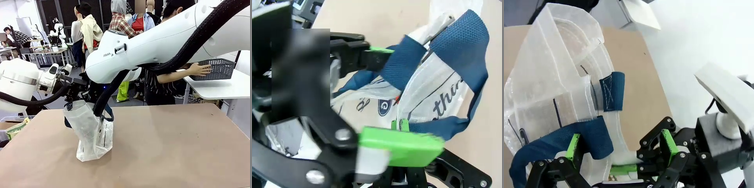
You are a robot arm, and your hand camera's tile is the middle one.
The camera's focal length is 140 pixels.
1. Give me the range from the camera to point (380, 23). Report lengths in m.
0.367
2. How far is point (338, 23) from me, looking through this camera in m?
0.417
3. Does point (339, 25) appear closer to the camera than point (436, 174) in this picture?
No.
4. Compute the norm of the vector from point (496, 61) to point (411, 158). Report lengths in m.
0.353
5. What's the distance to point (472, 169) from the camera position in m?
0.069
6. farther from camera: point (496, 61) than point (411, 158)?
Yes.
